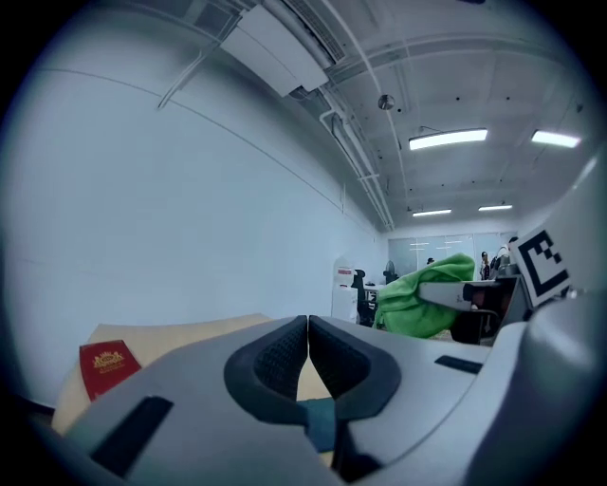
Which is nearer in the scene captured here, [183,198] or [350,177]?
[183,198]

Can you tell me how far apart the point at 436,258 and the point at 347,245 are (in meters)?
3.789

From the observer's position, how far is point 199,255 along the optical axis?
78.7cm

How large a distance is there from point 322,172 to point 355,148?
2.035ft

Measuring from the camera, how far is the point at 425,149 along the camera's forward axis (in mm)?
2186

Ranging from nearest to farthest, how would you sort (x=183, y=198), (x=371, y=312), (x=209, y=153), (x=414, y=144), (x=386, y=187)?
(x=183, y=198) < (x=209, y=153) < (x=414, y=144) < (x=371, y=312) < (x=386, y=187)

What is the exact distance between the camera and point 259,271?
44.50 inches

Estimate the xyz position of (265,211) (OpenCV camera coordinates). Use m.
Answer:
(-0.356, -0.286, 1.219)

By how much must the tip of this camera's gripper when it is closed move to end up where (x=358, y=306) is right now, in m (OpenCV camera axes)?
(0.875, 1.002, 2.120)

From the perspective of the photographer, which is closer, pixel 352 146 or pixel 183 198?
pixel 183 198

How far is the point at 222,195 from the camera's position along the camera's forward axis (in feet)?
3.034

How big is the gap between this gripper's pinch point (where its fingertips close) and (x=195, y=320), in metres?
1.003

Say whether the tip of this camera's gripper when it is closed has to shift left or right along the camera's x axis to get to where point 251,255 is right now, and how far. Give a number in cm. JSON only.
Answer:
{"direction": "left", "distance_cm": 43.2}

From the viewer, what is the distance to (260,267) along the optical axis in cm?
114.1

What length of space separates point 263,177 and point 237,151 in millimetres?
316

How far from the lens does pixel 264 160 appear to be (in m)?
1.226

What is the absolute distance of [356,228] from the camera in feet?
9.606

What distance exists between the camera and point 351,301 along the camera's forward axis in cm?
187.4

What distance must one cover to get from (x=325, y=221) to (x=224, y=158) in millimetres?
1456

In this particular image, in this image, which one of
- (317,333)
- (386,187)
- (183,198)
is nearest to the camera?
(317,333)

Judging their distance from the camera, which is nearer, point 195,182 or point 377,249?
point 195,182

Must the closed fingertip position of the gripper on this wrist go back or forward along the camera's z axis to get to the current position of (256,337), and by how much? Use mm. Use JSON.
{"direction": "back", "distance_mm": 39}

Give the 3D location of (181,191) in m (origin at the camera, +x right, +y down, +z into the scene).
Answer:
(-0.778, -0.329, 0.706)

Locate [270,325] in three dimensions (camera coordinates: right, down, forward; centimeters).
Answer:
(-2.3, 5.4, 8.6)

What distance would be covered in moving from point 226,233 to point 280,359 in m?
1.038

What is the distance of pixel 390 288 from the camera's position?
0.180 m

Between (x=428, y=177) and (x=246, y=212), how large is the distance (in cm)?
461.7
